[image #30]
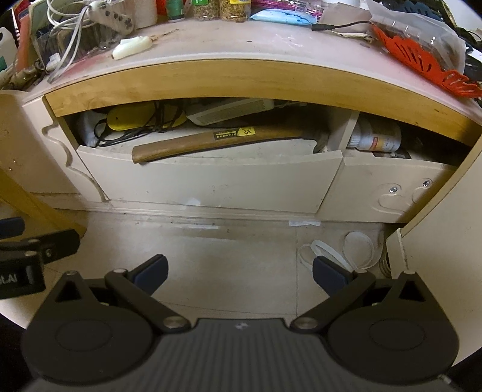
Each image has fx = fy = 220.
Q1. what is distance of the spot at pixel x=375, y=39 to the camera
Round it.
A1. Around 0.28 m.

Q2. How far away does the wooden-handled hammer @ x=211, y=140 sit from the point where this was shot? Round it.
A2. Around 0.33 m.

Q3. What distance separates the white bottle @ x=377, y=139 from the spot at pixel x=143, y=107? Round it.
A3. Around 0.40 m.

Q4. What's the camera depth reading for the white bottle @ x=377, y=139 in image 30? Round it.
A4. Around 0.32 m.

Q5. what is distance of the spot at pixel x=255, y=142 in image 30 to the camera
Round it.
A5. Around 0.36 m.

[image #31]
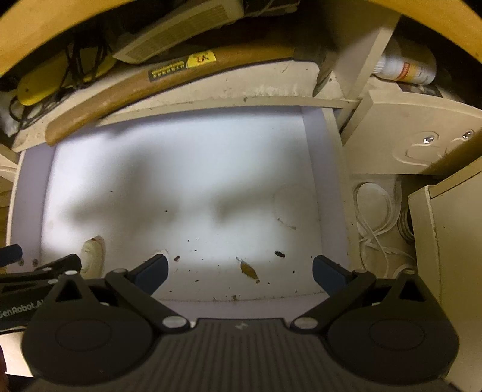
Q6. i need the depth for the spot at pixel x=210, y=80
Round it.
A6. Around 0.20 m.

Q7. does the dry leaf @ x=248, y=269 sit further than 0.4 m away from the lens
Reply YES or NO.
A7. NO.

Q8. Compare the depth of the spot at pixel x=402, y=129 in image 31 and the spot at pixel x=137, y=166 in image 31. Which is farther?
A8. The spot at pixel x=137, y=166 in image 31.

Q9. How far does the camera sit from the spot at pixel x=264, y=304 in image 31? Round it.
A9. Around 0.22 m.

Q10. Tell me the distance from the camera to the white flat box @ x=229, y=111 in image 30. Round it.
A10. Around 0.35 m.

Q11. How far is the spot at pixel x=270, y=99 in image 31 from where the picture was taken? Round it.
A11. Around 0.19 m.

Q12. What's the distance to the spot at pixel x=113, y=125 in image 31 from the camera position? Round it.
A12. Around 0.29 m.

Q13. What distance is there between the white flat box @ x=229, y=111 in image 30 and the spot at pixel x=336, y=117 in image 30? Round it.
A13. Around 0.17 m.

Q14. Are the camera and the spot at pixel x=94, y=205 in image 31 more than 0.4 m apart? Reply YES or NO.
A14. NO.

